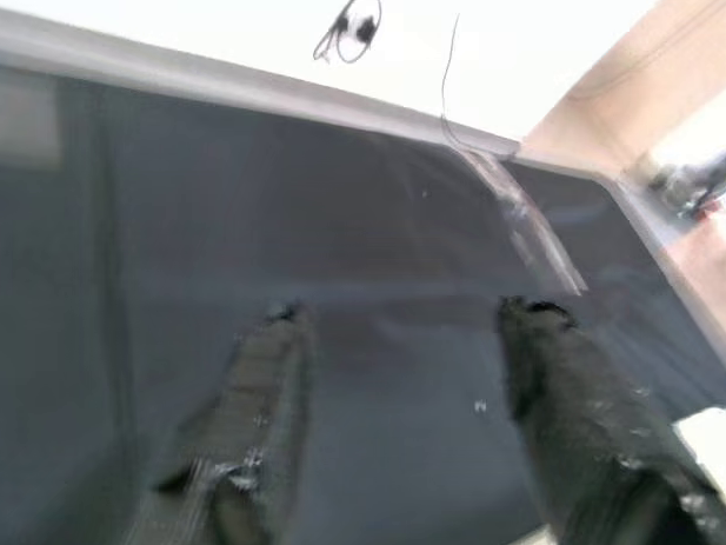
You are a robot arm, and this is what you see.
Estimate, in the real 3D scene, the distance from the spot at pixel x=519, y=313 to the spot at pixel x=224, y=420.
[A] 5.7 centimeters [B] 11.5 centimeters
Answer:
[A] 5.7 centimeters
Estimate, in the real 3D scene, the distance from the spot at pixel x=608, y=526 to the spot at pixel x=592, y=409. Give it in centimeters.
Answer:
1.5 centimeters
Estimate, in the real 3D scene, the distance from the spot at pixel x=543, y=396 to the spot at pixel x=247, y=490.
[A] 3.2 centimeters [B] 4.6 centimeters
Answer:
[B] 4.6 centimeters
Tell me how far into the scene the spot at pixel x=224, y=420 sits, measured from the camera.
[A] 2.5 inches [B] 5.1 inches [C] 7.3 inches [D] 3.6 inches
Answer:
[A] 2.5 inches
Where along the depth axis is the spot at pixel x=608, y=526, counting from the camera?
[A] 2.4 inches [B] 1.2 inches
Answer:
[A] 2.4 inches
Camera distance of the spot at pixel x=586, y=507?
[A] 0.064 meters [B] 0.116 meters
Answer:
[A] 0.064 meters
